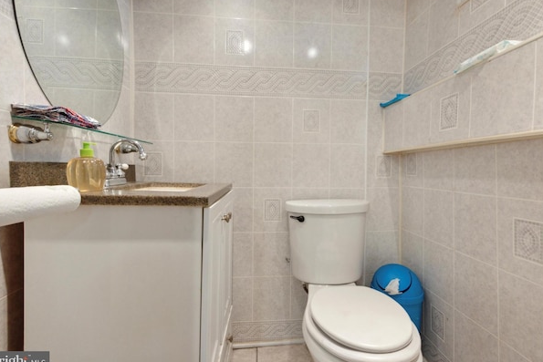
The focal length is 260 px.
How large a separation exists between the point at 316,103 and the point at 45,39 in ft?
3.76

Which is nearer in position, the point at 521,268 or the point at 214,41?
the point at 521,268

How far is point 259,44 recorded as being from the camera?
142 cm

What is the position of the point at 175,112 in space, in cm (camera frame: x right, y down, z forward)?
(-51, -37, 142)

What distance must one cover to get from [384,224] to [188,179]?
1.14m

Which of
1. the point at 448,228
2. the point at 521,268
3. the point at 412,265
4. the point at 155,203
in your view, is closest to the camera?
the point at 155,203

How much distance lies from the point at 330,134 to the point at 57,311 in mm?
1324

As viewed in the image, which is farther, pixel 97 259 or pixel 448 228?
pixel 448 228

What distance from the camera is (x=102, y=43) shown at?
115cm

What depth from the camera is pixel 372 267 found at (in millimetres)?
1521

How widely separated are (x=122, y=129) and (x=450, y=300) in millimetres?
1722

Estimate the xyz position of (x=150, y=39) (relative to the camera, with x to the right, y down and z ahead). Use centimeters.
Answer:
(-64, -75, 140)

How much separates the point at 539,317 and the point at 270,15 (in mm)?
1672

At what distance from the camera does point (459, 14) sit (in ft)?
3.61

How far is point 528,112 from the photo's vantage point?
2.33 feet

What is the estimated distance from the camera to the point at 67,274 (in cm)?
69

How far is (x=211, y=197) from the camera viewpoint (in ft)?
2.30

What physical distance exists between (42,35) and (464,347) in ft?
6.24

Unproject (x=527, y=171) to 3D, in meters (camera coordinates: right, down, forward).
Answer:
(0.81, -0.03, 0.80)

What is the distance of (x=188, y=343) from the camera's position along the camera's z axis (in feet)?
2.31

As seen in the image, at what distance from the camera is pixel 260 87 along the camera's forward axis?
1434 mm

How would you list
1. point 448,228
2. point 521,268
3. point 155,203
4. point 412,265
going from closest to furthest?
point 155,203, point 521,268, point 448,228, point 412,265

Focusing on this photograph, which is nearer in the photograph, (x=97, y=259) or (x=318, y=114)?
(x=97, y=259)
